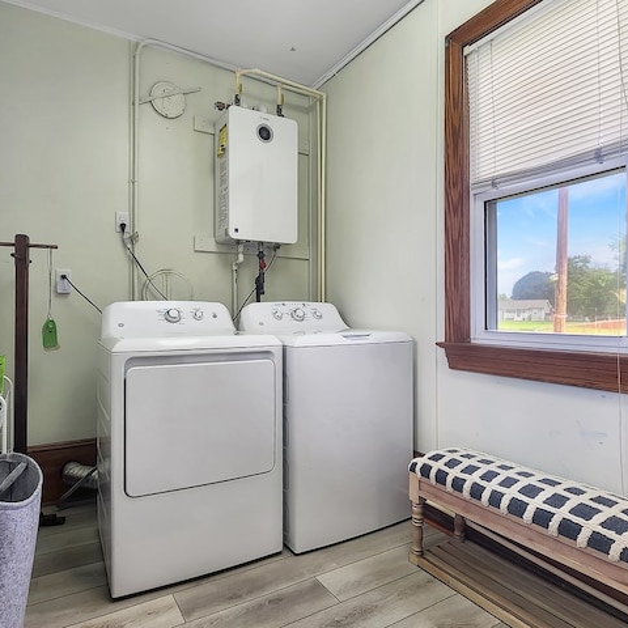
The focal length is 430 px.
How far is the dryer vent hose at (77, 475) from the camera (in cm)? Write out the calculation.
Edges: (62, 476), (97, 476)
True size ≈ 17.6 cm
Apparent size = 97 − 62 = 35 px
Depth = focal length × true size / apparent size = 430 × 17.6 / 35 = 216.2 cm
